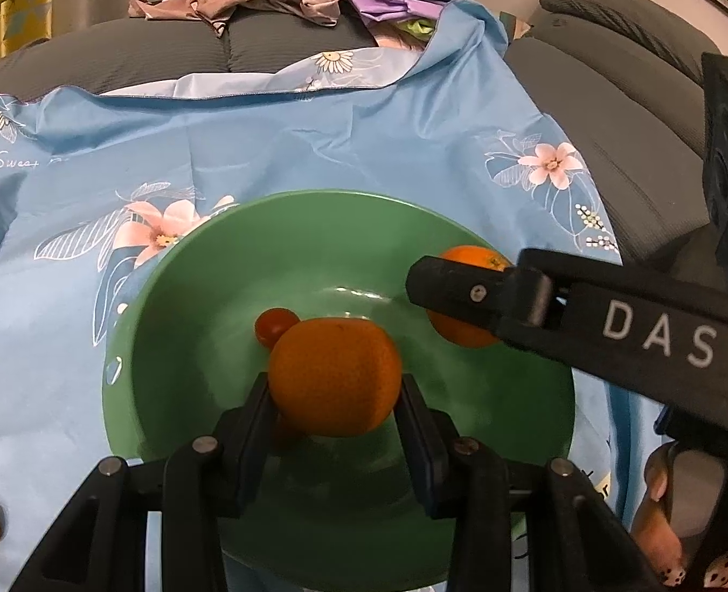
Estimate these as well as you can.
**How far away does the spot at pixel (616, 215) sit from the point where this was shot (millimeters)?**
437

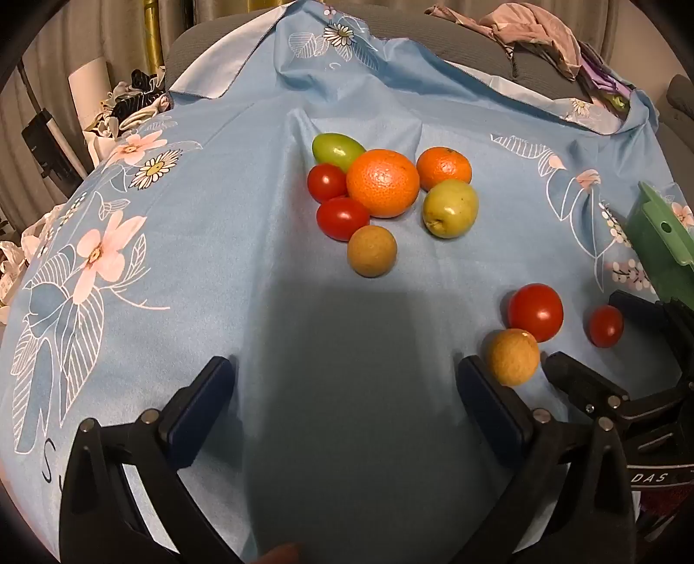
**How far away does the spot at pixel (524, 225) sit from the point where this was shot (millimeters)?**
177

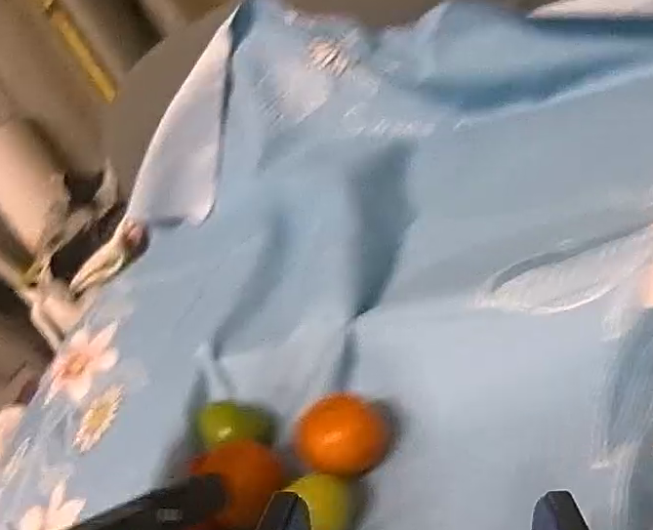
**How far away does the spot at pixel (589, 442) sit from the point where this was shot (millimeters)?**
226

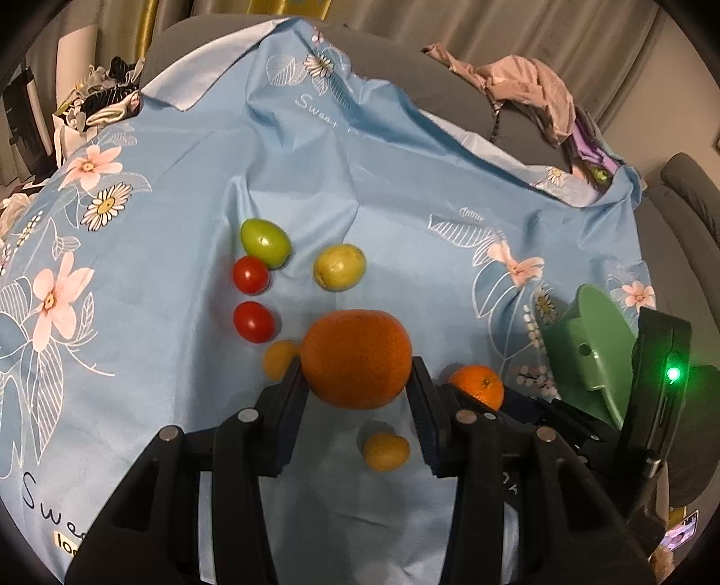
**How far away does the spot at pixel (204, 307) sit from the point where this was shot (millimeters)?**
147

